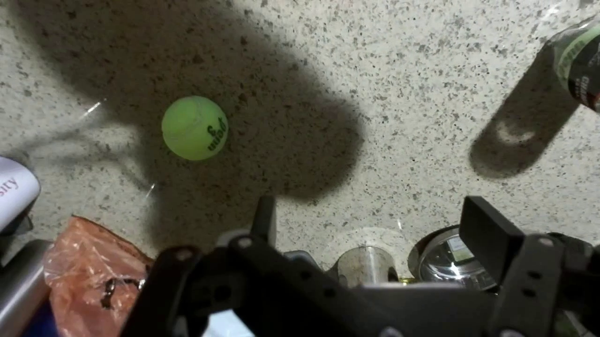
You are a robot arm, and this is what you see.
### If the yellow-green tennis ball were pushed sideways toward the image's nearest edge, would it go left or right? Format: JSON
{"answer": "left"}

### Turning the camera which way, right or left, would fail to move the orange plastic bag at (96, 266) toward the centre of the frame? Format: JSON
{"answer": "right"}

